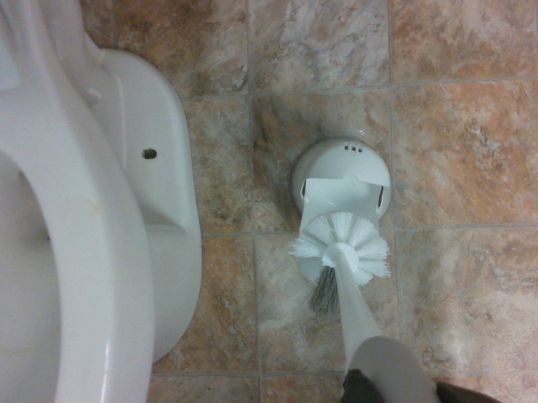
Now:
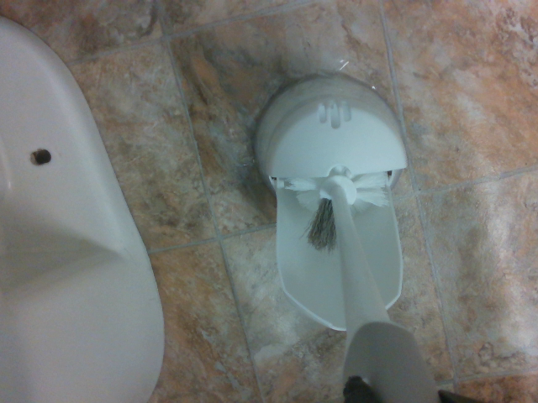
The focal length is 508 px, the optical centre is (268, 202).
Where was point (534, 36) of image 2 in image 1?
[488, 139]
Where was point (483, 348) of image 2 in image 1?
[426, 350]
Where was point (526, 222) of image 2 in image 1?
[467, 262]
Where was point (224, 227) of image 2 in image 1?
[258, 226]
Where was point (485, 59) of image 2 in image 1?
[453, 147]
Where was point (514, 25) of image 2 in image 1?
[475, 129]
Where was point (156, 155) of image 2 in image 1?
[224, 169]
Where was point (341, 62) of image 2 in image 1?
[360, 132]
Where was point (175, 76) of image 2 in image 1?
[249, 120]
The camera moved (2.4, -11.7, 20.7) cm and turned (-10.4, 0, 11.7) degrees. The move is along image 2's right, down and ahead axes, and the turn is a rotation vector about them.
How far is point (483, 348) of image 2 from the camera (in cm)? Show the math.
Match in image 1: (426, 350)
Lens distortion: small
Corrected for the turn = (426, 350) rotated by (10.4, 0, -11.7) degrees = (438, 221)
Parallax in y = 221 - 348 = -127 px
Pixels from centre = 221 - 202 = 19 px
Depth = (focal length × move down - pixels from centre × move ahead) / parallax = (508 × (-11.7) - 19 × 20.7) / (-127) = (-5943.6 - 393.3) / (-127) = -6336.9 / (-127) = 49.9 cm
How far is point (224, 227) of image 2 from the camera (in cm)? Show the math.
Match in image 1: (258, 226)
Lens distortion: small
Corrected for the turn = (258, 226) rotated by (10.4, 0, -11.7) degrees = (254, 136)
Parallax in y = 136 - 227 = -91 px
Pixels from centre = 136 - 202 = -66 px
Depth = (focal length × move down - pixels from centre × move ahead) / parallax = (508 × (-11.7) - (-66) × 20.7) / (-91) = (-5943.6 - (-1366.2)) / (-91) = -4577.4 / (-91) = 50.3 cm
